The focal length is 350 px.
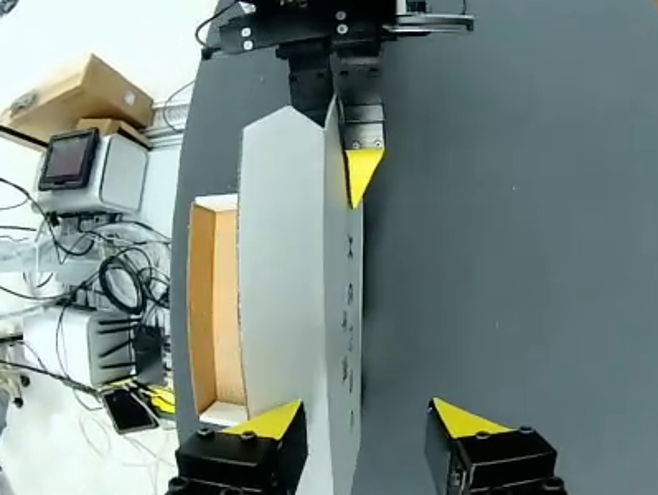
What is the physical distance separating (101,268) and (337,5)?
119.9 cm

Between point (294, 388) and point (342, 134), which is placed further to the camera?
point (342, 134)

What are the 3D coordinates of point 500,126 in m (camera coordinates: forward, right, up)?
(0.298, 0.163, 0.124)

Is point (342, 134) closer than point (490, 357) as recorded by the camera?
Yes

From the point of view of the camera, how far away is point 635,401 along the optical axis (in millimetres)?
246

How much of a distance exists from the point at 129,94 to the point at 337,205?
1.272 metres

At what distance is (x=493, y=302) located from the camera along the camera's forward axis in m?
0.284

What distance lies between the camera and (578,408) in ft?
0.851

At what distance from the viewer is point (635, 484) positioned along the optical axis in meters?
0.228

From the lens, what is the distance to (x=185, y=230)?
1.083 feet

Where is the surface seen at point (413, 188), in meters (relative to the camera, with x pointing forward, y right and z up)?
(0.303, 0.074, 0.053)

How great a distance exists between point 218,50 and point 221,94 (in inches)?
7.75

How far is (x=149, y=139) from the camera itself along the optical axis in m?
1.149

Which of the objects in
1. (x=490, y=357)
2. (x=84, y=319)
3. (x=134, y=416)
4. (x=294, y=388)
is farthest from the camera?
(x=134, y=416)

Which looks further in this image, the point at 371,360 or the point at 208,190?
the point at 208,190

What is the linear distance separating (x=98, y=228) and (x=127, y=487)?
1.144 m

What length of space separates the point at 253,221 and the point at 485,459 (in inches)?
4.36

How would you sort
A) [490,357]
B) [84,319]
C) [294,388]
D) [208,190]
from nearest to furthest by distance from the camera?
[294,388] → [490,357] → [208,190] → [84,319]

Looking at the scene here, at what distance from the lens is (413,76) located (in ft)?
1.029

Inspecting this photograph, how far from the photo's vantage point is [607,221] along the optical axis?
10.76 inches

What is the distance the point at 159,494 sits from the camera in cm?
108.1

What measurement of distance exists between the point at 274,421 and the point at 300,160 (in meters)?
0.093

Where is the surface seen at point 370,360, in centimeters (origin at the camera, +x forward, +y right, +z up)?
(29.5, 3.5, -10.0)
